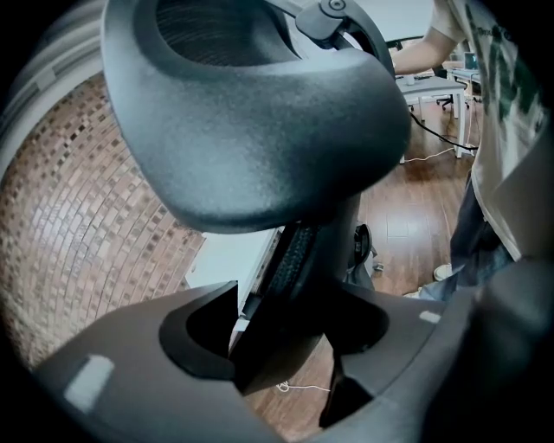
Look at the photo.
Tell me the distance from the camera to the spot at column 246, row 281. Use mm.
452 mm
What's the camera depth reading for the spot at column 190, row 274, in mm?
722 mm
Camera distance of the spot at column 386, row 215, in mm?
945 mm
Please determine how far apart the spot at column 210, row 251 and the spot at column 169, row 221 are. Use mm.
341 mm
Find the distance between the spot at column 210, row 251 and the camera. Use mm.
741 mm
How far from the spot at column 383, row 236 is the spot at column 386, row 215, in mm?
206 mm
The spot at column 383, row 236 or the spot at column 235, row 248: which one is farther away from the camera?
the spot at column 383, row 236
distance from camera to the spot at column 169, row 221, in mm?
701 mm
